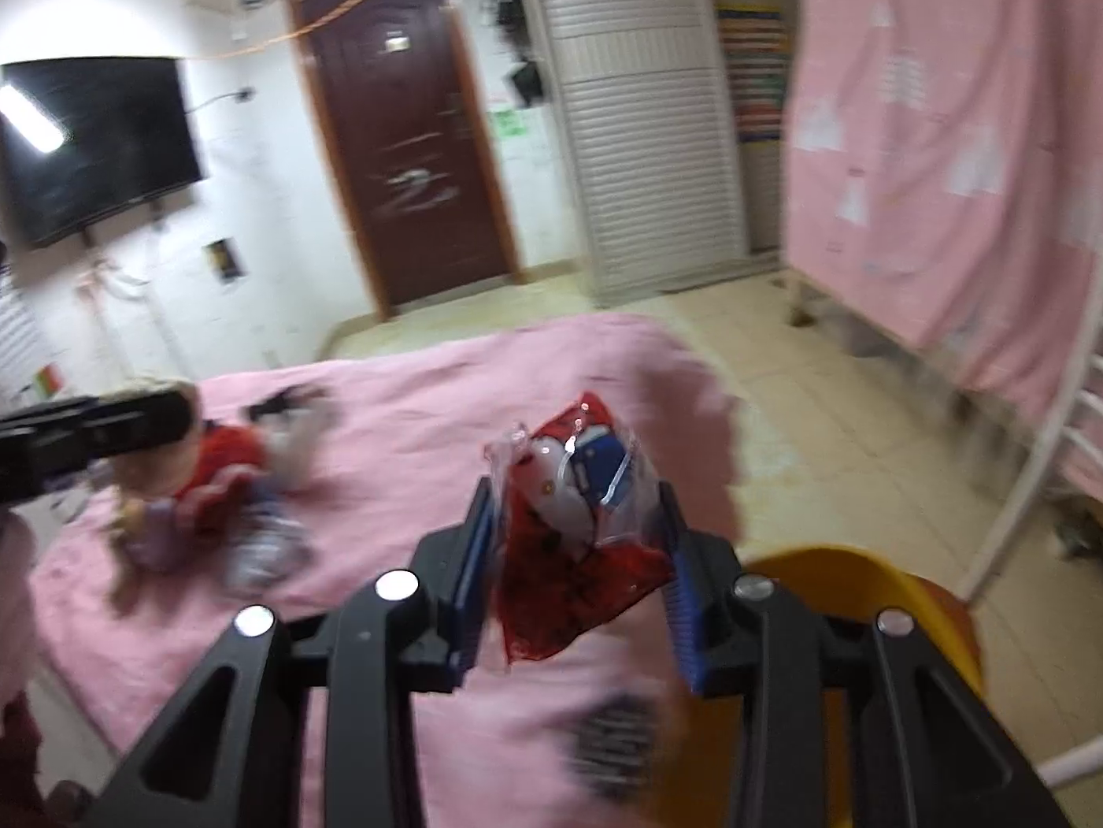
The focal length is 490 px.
open gripper how much for the snack wrapper? Reply in plain English.

It measures about 3.3cm.

Compare the depth of the snack wrapper and the yellow bin. Which is farther? Reply in plain English.

The yellow bin is the farther one.

What is the direct line distance between the yellow bin at pixel column 834, row 580 and the snack wrapper at pixel column 575, row 484? Reply in plain English.

It comes to 30.7cm.

